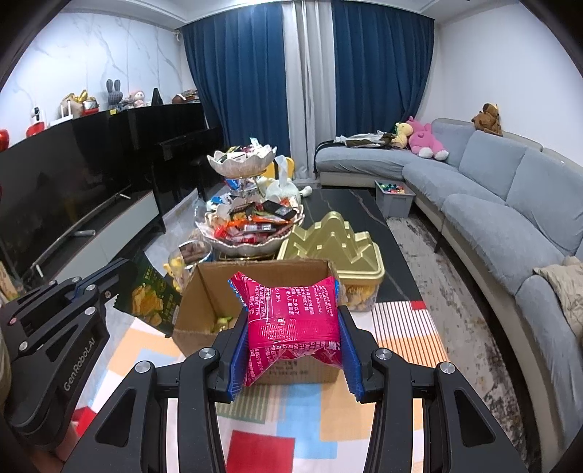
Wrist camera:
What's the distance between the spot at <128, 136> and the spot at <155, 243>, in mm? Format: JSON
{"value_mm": 915}

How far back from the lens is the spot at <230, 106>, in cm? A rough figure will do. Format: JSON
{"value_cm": 212}

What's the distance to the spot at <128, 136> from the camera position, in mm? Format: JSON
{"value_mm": 1229}

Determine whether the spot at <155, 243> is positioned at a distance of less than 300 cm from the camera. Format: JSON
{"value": true}

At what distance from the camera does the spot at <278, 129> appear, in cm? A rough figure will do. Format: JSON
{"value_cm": 228}

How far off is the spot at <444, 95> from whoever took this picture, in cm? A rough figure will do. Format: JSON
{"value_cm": 178}

